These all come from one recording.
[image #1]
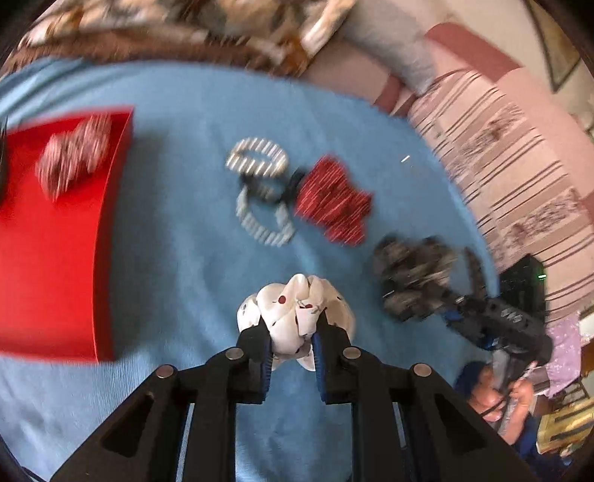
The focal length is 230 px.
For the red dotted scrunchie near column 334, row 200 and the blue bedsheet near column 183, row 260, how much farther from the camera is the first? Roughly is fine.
About 2 in
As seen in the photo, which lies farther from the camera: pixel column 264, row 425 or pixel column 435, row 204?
Pixel column 435, row 204
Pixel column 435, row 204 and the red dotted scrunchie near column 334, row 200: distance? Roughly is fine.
About 13 in
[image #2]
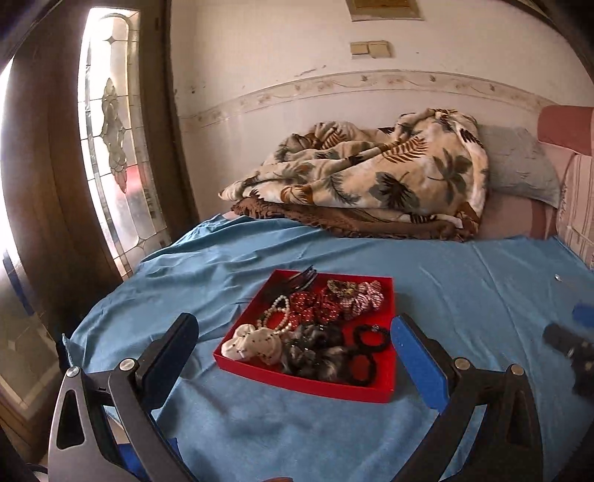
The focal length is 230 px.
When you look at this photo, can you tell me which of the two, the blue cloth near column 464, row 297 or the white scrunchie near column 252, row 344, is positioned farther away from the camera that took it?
The blue cloth
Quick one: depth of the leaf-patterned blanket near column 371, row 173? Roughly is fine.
About 23 in
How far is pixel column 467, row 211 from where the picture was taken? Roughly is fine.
About 21 in
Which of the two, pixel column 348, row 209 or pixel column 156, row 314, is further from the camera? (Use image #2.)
Pixel column 348, row 209
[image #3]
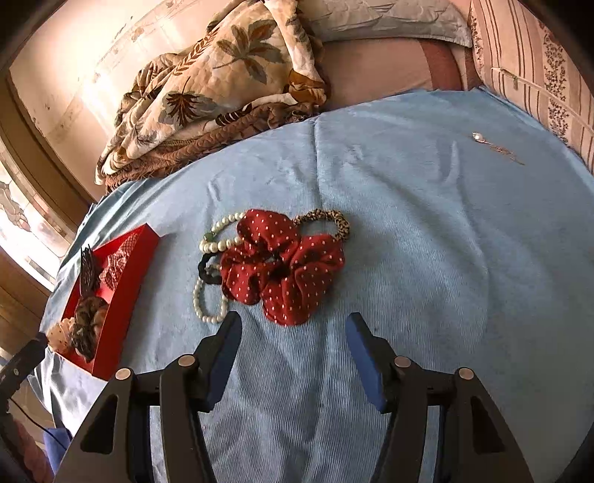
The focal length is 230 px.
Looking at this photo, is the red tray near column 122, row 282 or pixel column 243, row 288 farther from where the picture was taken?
The red tray near column 122, row 282
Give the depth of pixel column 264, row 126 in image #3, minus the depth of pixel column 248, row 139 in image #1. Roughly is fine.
7 in
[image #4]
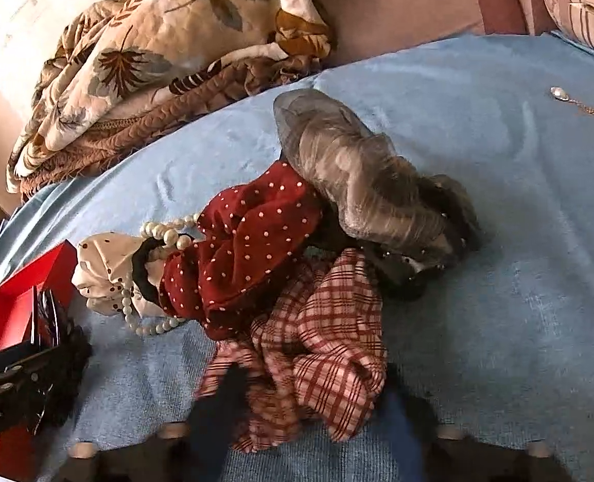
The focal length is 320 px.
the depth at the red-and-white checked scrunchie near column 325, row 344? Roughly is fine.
About 4 in
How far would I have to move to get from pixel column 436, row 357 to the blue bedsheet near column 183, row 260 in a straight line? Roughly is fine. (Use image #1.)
About 12 in
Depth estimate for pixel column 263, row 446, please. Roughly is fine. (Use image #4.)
About 4 in
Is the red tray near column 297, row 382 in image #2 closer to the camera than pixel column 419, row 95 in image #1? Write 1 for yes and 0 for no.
1
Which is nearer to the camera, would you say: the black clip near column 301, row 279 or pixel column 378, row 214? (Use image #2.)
The black clip near column 301, row 279
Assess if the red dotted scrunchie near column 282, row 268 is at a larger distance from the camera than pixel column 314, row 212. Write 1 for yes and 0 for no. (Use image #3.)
0
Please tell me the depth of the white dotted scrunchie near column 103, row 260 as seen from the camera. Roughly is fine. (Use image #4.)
About 7 in
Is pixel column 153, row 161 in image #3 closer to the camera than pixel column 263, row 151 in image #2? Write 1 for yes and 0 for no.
1
